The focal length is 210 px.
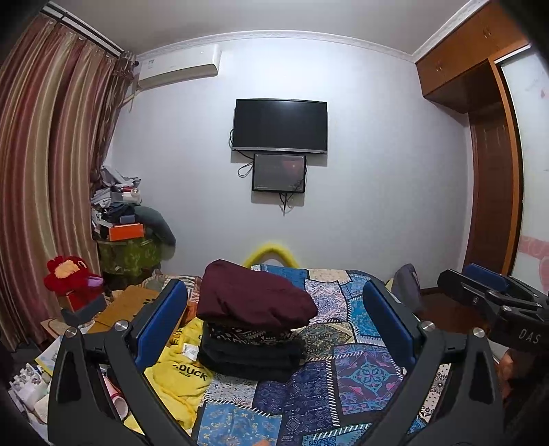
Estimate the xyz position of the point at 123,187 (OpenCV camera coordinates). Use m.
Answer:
(-1.209, -0.274, 1.334)

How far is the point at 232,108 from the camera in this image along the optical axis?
147.2 cm

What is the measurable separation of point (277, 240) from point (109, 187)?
4.825 ft

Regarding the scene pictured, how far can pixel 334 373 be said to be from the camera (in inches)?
16.06

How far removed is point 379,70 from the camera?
139.2 cm

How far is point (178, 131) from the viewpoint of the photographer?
1.49m

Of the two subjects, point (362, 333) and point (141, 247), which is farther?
point (141, 247)

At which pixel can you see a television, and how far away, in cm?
(280, 125), 143.2 cm

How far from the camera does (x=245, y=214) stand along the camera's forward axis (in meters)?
1.60

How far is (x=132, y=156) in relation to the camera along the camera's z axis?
1.51 meters

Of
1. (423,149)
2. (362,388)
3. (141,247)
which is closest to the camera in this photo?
(362,388)

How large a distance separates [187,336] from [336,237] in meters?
1.36

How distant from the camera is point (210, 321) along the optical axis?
0.38 m

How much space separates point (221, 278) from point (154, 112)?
5.672 feet

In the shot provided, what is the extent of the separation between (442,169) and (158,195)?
262.3 cm

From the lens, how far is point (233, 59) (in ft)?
4.57

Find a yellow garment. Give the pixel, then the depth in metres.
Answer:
(178, 374), 0.367 metres

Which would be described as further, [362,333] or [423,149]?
[423,149]

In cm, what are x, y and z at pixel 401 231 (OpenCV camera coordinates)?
(111.1, 8.2, 161.3)
